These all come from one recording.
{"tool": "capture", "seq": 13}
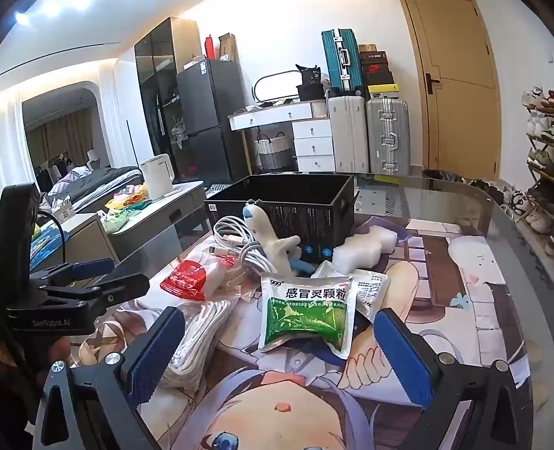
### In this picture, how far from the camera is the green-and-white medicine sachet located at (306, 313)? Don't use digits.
seventeen centimetres

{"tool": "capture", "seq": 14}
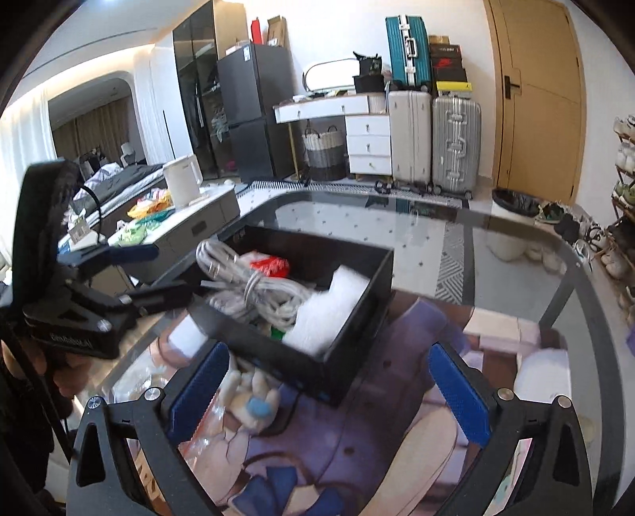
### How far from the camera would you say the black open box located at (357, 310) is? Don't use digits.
fifteen centimetres

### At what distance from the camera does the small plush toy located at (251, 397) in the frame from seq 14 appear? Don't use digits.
fifteen centimetres

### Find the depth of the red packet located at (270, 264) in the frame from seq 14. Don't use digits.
twenty-five centimetres

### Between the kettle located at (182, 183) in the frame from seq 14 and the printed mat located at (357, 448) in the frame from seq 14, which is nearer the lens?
the printed mat

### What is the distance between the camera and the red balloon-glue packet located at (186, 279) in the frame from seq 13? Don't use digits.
twenty-one centimetres

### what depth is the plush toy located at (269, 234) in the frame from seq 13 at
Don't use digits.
twenty-four centimetres

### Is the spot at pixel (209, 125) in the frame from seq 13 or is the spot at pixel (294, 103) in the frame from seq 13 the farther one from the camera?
the spot at pixel (209, 125) in the frame from seq 13

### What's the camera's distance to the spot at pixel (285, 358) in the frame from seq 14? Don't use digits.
fifteen centimetres

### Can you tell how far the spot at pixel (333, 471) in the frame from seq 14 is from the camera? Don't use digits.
thirteen centimetres

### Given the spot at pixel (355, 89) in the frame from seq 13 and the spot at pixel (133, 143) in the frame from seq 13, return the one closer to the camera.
the spot at pixel (355, 89) in the frame from seq 13

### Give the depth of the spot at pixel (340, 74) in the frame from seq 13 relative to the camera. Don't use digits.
one hundred fifty-four centimetres

